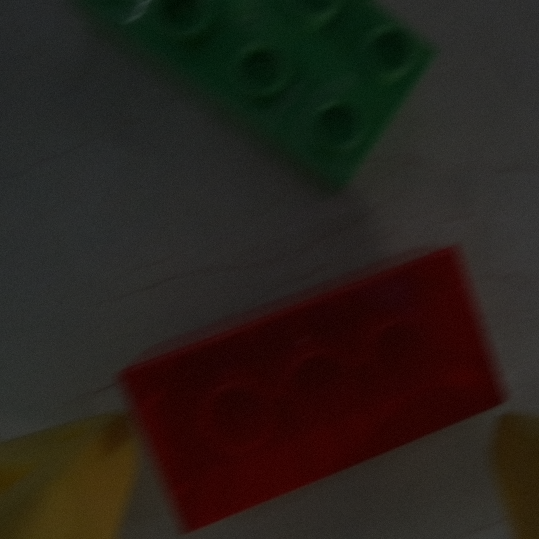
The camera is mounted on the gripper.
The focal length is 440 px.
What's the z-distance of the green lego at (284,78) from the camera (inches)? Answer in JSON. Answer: {"answer_in": 2.9}
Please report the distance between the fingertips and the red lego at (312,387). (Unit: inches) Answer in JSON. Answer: {"answer_in": 0.7}
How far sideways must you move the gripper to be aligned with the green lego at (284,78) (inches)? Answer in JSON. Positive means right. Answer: {"right_in": -0.2}
